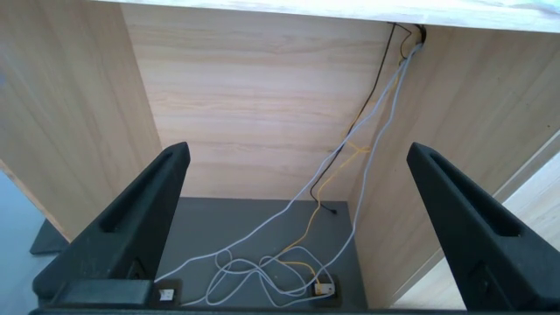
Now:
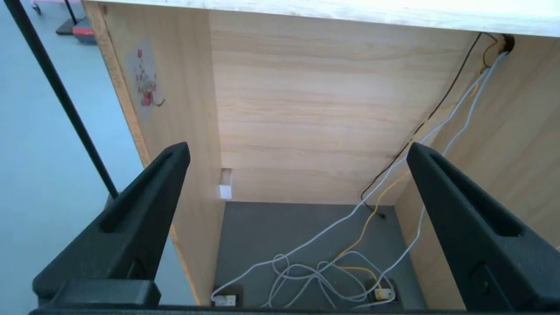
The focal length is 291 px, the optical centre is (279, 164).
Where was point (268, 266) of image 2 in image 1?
[207, 260]
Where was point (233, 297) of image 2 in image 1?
[170, 291]
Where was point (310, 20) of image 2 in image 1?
[222, 13]
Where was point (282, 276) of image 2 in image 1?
[222, 271]
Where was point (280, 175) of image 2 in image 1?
[226, 170]
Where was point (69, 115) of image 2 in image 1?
out of view
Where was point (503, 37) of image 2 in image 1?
[418, 28]
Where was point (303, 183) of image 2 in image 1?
[250, 178]
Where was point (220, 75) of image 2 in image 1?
[145, 69]
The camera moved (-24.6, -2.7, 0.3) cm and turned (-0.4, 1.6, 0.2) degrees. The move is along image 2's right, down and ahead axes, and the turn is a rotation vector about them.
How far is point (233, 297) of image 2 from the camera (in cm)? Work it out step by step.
Same point in image 1: (170, 291)
Lens distortion: small
Corrected for the turn = (170, 291) rotated by (0.4, -1.6, -0.2) degrees = (161, 290)
Parallax in x = 161 - 233 = -72 px
Pixels from centre = 161 - 279 = -118 px
Depth = (focal length * move right - pixels from centre * move ahead) / parallax = (291 * (-24.6) - (-118) * 0.3) / (-72) = (-7158.6 - (-35.4)) / (-72) = -7123.2 / (-72) = 98.9 cm
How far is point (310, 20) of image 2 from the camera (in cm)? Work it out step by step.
Same point in image 1: (222, 13)
Lens distortion: small
Corrected for the turn = (222, 13) rotated by (0.4, -1.6, -0.2) degrees = (213, 10)
Parallax in x = 213 - 310 = -97 px
Pixels from centre = 213 - 279 = -66 px
Depth = (focal length * move right - pixels from centre * move ahead) / parallax = (291 * (-24.6) - (-66) * 0.3) / (-97) = (-7158.6 - (-19.8)) / (-97) = -7138.8 / (-97) = 73.6 cm
